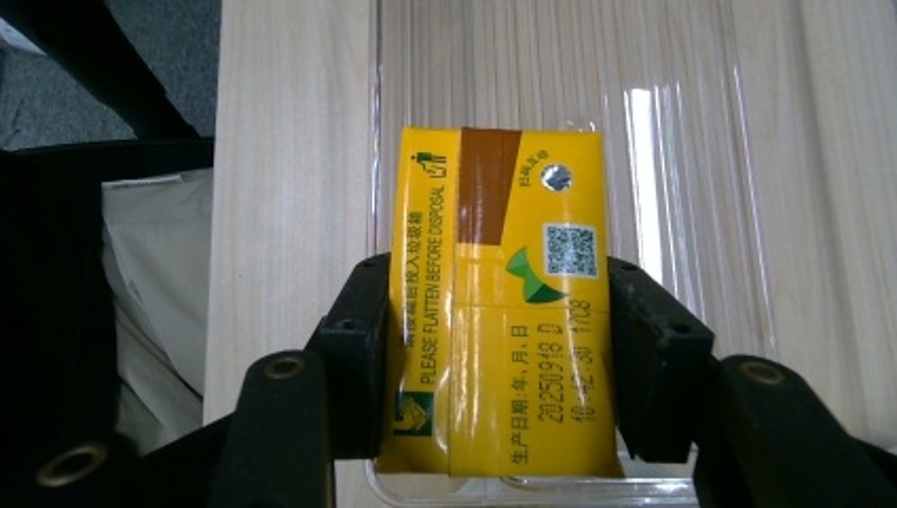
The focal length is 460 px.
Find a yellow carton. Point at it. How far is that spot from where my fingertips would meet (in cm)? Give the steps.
Where the fingertips would meet: pixel (484, 280), depth ≈ 11.2 cm
Yellow carton: pixel (500, 411), depth ≈ 6.7 cm
Forward = object depth - fingertip depth = 6.7 - 11.2 = -4.5 cm
Right of the fingertips ≈ -0.1 cm
Down from the fingertips ≈ 1.7 cm
Straight-line distance = √(forward² + right² + down²) = √((-4.5)² + (-0.1)² + 1.7²) = 4.8 cm
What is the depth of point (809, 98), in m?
0.209
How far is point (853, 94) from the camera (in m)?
0.209
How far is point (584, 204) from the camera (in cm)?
7.9
